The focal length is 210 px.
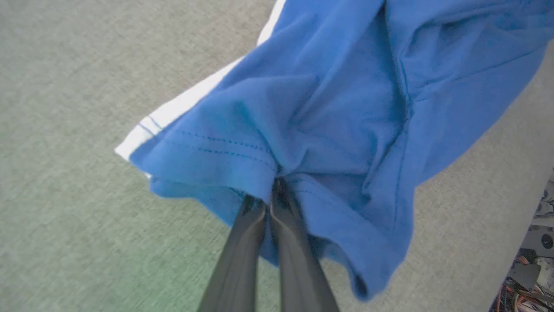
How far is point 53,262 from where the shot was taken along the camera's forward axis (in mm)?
87

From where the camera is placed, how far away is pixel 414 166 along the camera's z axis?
96 millimetres

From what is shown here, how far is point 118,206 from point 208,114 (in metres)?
0.061

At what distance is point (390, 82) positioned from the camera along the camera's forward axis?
0.109 metres

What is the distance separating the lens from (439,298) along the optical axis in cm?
10.4

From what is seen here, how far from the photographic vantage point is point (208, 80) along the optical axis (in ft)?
0.359

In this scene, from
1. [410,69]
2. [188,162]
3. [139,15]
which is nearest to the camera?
[188,162]

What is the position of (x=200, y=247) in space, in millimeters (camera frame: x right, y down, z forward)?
(-32, 42, 93)

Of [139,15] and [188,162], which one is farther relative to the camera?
[139,15]

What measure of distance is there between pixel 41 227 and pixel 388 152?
6.35 inches

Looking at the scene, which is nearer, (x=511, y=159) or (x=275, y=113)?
(x=275, y=113)

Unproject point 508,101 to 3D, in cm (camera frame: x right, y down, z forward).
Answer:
(13.9, -3.0, 12.1)

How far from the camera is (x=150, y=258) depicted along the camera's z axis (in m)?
0.091

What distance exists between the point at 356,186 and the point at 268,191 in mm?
45

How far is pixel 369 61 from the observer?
0.110 metres

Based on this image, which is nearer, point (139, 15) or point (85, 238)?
point (85, 238)

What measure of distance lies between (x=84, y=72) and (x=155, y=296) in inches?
4.67

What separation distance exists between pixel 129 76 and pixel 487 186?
20.9cm

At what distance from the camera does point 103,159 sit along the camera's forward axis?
0.325ft

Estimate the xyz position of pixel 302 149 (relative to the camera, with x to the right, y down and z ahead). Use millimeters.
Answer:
(11, -1, 92)

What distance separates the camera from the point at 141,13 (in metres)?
0.124

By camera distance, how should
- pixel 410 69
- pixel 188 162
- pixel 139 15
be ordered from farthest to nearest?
1. pixel 139 15
2. pixel 410 69
3. pixel 188 162
